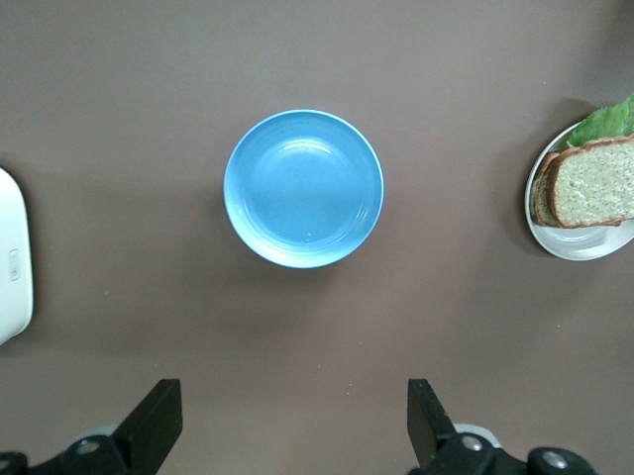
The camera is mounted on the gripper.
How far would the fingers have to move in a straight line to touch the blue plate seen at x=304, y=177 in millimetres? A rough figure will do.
roughly 359 millimetres
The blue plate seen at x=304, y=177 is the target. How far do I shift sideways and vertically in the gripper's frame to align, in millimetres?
left 11 millimetres, then up 115 millimetres
